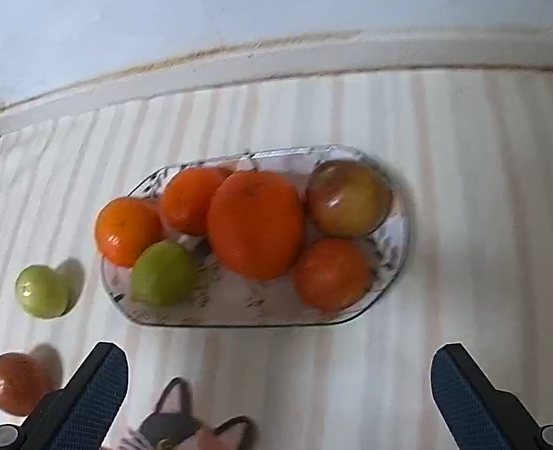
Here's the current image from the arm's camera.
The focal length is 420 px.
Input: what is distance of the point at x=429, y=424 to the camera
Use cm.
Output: Estimated at 27.9 cm.
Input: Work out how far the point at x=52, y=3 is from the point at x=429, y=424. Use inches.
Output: Somewhere around 21.5 in.
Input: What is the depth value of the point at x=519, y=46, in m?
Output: About 0.367 m.
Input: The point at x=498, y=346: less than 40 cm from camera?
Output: Yes.
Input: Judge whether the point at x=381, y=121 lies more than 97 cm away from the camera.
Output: No.
